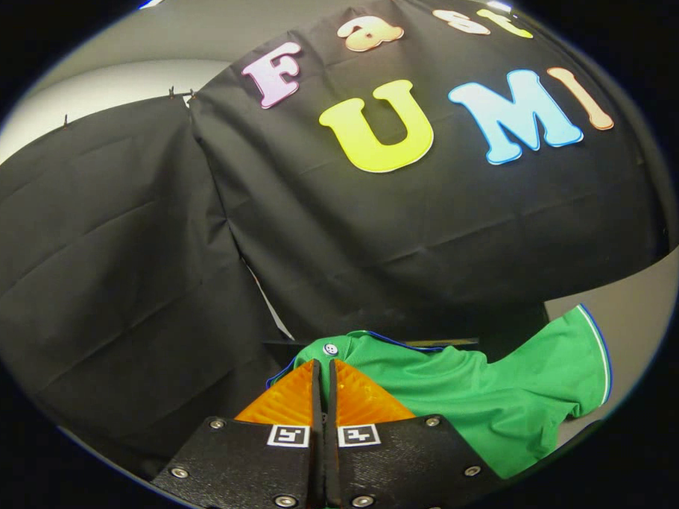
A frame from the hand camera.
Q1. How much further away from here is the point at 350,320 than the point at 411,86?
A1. Approximately 0.295 metres

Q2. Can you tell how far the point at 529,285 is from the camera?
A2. Approximately 0.604 metres

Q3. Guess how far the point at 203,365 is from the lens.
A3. Approximately 0.659 metres

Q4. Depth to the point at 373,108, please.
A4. Approximately 0.623 metres

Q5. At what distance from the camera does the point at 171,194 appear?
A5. Approximately 0.689 metres

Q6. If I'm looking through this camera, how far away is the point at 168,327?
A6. Approximately 0.605 metres

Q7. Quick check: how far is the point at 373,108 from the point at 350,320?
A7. Approximately 0.824 metres

